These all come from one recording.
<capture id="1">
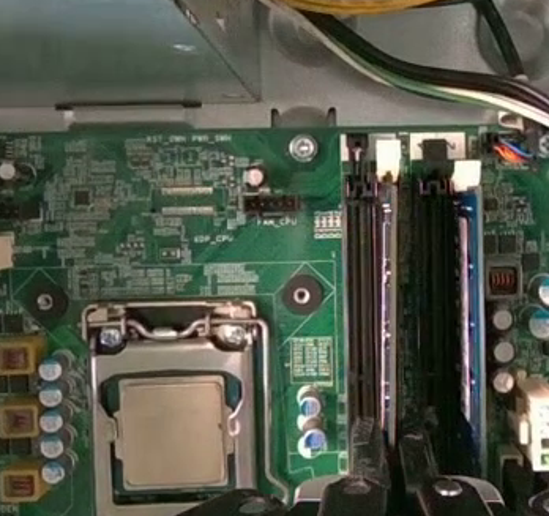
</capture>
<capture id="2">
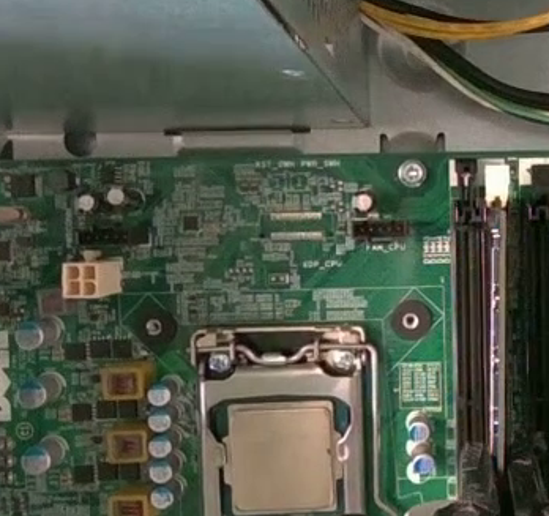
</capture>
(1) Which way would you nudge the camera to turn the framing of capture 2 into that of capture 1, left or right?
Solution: right
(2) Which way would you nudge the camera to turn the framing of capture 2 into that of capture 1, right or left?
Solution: right
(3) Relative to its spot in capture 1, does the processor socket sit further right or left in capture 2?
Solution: right
